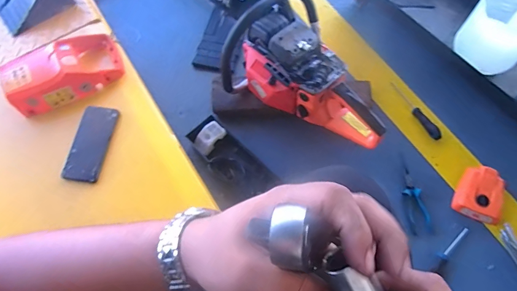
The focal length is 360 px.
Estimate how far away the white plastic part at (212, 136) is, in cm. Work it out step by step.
Edge pixels: (220, 124), (197, 150)
Actual span across the line of sight ≈ 8.9 cm
Apparent span = √((220 − 197)² + (150 − 124)²) = 35 px
Depth = focal length × actual span ÷ apparent span = 360 × 8.9 ÷ 35 = 91.5 cm
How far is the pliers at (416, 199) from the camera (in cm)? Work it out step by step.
Edge pixels: (400, 154), (431, 233)
Actual span across the line of sight ≈ 20.3 cm
Apparent span = √((431 − 400)² + (233 − 154)²) = 85 px
Depth = focal length × actual span ÷ apparent span = 360 × 20.3 ÷ 85 = 86.0 cm
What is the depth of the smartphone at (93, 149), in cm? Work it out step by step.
Edge pixels: (103, 107), (77, 181)
Actual span across the line of sight ≈ 16.5 cm
Apparent span = √((103 − 77)² + (181 − 107)²) = 78 px
Depth = focal length × actual span ÷ apparent span = 360 × 16.5 ÷ 78 = 76.2 cm
